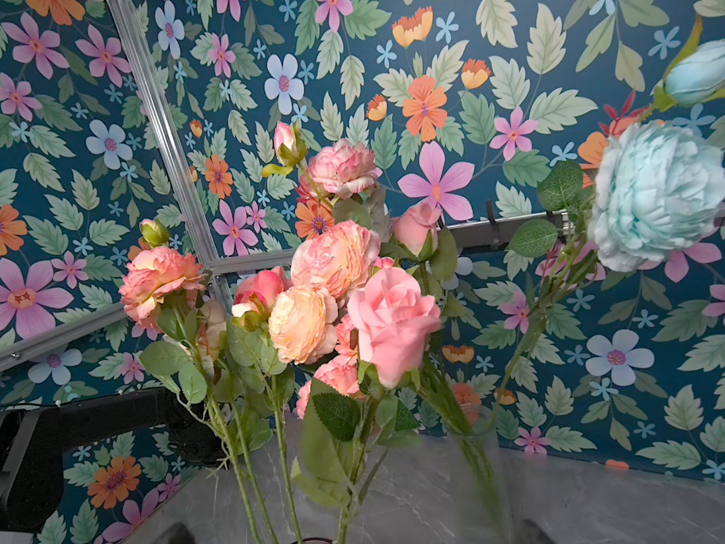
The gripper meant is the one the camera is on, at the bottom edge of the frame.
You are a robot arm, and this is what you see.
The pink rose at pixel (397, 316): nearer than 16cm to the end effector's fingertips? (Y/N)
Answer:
Y
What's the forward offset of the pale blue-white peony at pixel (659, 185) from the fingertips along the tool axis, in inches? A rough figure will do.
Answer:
6in
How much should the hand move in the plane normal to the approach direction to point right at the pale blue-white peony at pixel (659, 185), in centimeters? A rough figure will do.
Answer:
right: 17cm / up: 6cm
